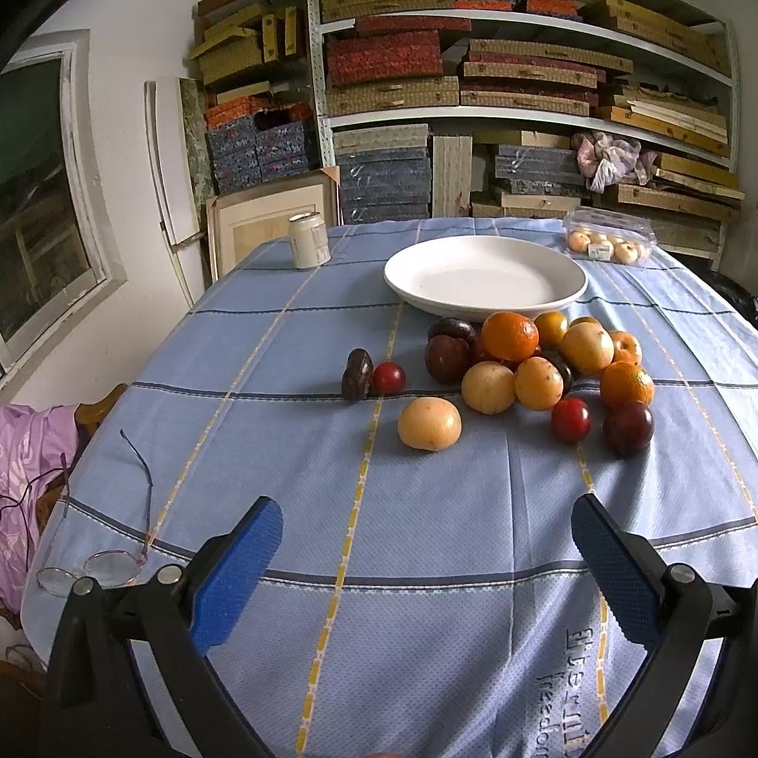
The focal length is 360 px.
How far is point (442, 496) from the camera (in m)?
0.226
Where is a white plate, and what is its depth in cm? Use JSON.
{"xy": [460, 277], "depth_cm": 46.3}
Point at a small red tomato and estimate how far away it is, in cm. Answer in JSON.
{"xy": [571, 424], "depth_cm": 24.2}
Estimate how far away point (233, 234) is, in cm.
129.0
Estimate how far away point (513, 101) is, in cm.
100.5
